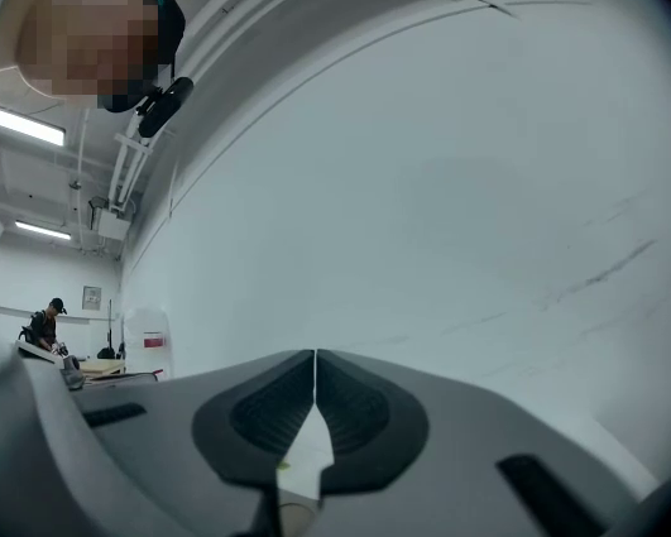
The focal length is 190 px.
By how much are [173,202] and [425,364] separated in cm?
188.3

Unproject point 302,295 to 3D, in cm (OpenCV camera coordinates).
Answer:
(-8.8, 7.3, 51.1)

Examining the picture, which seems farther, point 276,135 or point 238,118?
point 238,118

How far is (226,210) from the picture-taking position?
0.76 m

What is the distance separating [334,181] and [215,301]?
2.185 ft

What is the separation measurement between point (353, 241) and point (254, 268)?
358mm

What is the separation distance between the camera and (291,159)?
602 millimetres

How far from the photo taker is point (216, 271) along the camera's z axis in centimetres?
72.9

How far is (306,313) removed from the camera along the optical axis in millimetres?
499

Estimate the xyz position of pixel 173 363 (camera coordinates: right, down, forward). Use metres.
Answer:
(-0.991, 0.617, 0.893)

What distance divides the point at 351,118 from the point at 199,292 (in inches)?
38.41

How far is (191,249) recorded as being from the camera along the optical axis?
89.1 cm

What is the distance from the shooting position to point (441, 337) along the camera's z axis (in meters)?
0.35

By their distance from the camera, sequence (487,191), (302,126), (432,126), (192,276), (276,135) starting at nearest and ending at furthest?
1. (487,191)
2. (432,126)
3. (302,126)
4. (276,135)
5. (192,276)

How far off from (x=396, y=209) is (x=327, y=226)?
180 mm

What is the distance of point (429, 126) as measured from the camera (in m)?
0.40

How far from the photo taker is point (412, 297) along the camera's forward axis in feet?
1.27

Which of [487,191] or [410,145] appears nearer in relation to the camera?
[487,191]

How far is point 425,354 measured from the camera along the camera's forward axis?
0.36 meters

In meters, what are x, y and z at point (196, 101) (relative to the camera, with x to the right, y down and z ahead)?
(-1.675, -2.065, 1.498)

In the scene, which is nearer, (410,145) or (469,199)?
(469,199)

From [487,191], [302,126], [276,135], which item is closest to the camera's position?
[487,191]

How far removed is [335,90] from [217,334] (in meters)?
1.07
